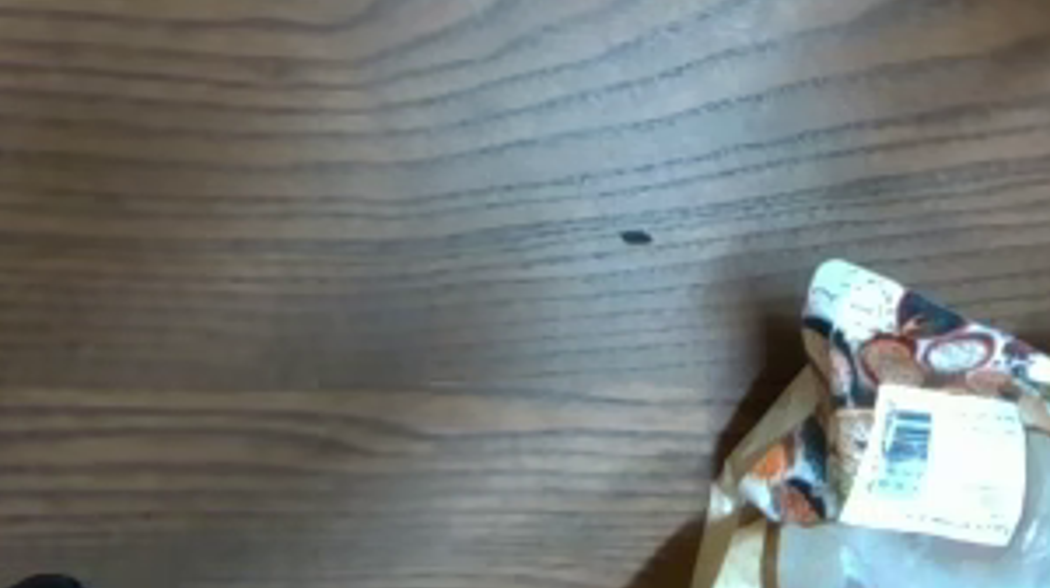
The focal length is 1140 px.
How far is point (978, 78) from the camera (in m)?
0.34
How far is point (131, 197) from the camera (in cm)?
29.3
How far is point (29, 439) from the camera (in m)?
0.29
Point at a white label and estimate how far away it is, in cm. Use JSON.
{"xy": [939, 484], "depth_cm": 29.0}
